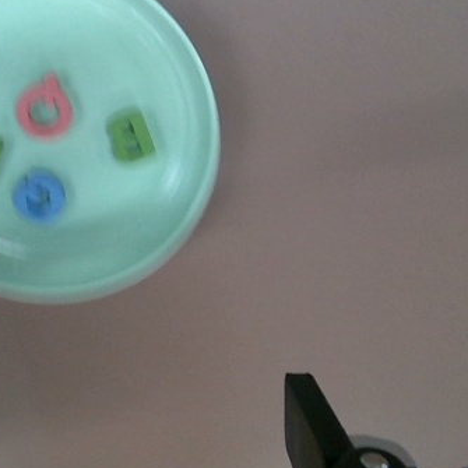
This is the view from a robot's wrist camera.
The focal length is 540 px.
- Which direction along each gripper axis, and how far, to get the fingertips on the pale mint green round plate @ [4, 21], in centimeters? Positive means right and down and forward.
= (-7.5, -13.6, 15.5)
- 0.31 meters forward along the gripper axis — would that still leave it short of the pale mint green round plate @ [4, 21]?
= No
